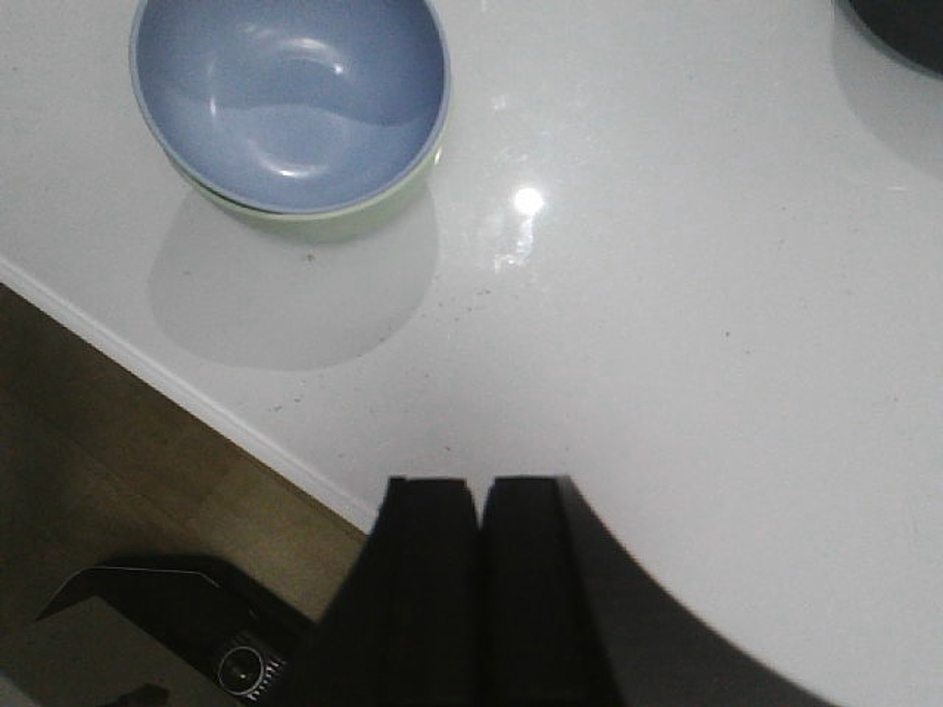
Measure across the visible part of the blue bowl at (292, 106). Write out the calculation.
Actual span ≈ 13.0 cm
Opposite edges: (142, 108), (445, 108)
Span in pixels = 445 − 142 = 303 px
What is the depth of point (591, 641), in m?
0.079
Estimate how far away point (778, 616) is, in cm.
30.9
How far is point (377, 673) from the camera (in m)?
0.075
